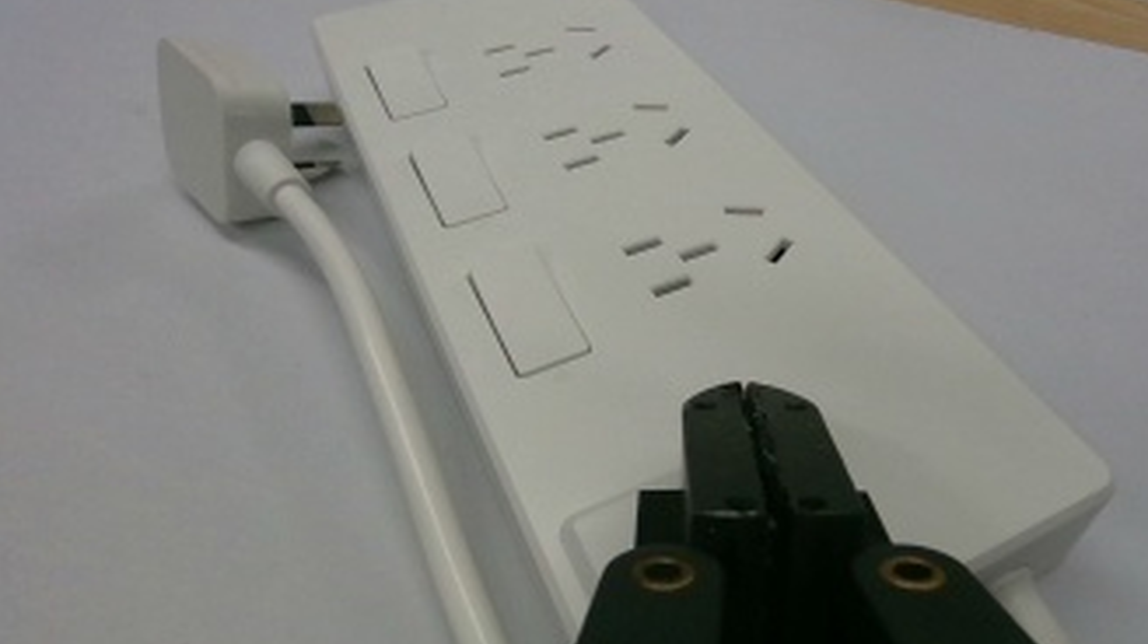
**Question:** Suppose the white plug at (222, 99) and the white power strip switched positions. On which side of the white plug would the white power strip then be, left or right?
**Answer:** left

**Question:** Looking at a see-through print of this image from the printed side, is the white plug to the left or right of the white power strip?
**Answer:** left

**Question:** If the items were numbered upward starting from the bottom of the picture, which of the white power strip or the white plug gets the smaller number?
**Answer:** the white power strip

